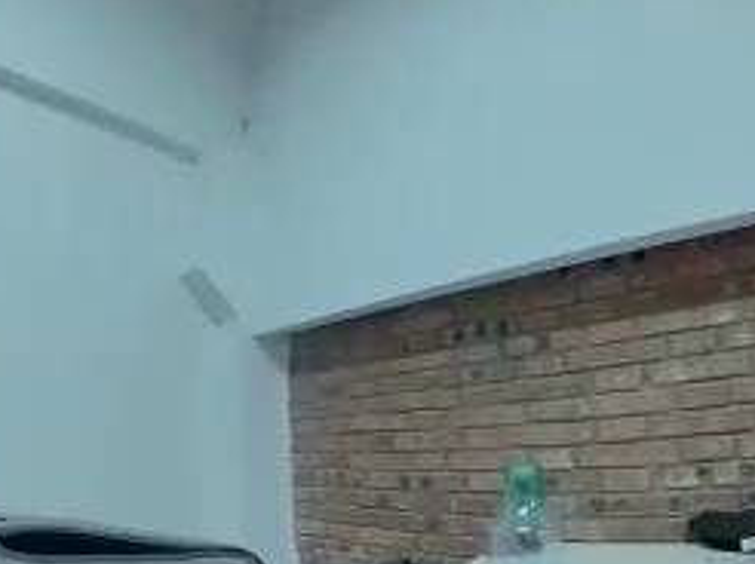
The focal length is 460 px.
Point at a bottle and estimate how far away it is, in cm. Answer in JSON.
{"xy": [526, 525], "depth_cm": 64.3}
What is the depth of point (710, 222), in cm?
79.2
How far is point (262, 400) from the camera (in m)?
1.579
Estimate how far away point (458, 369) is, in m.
1.233
